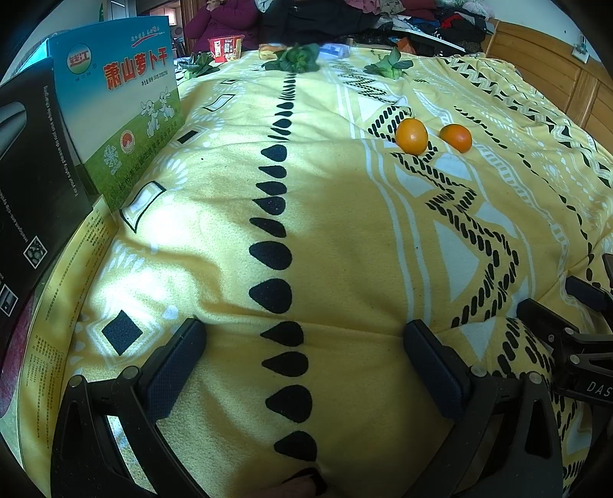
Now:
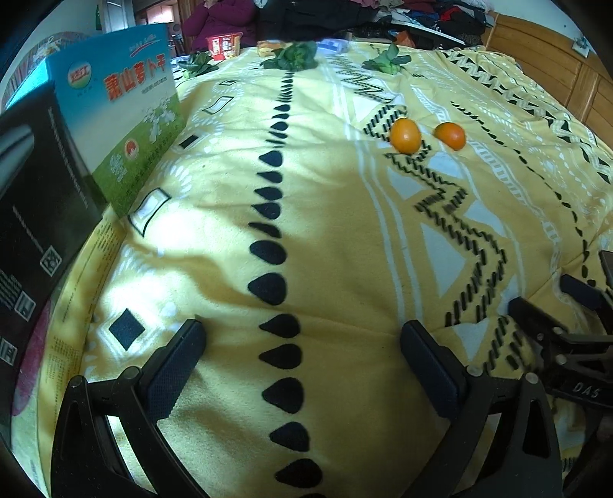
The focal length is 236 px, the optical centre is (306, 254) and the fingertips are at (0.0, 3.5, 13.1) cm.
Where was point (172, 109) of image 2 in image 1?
[171, 104]
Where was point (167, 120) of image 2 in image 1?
[166, 115]
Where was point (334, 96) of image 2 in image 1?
[338, 96]
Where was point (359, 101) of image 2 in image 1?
[364, 102]
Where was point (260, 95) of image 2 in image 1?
[262, 93]
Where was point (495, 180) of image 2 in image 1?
[501, 183]
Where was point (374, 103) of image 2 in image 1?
[378, 104]
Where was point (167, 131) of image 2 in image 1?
[165, 127]
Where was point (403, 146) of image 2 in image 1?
[410, 146]
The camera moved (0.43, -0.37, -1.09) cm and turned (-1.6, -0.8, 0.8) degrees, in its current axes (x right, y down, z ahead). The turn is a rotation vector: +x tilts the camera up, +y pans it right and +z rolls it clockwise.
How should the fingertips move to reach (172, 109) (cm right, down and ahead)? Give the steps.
Same point in image 1: (171, 104)
Lens distortion: too large to triangulate
Depth: about 19.7 cm
Right of the camera: about -15.1 cm
Down from the camera: about -16.5 cm
From the fingertips = (right, down, depth) - fingertips = (-15.1, -16.5, 19.7) - (0.0, 3.5, 13.1) = (-15.1, -20.0, 6.6) cm
If I closed now, would that point be between the fingertips? no
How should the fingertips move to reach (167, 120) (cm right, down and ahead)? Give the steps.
Same point in image 1: (166, 115)
Lens distortion: too large to triangulate
Depth: about 19.2 cm
Right of the camera: about -15.0 cm
Down from the camera: about -14.6 cm
From the fingertips = (right, down, depth) - fingertips = (-15.0, -14.6, 19.2) - (0.0, 3.5, 13.1) = (-15.0, -18.1, 6.1) cm
If I closed now, would that point be between the fingertips? no
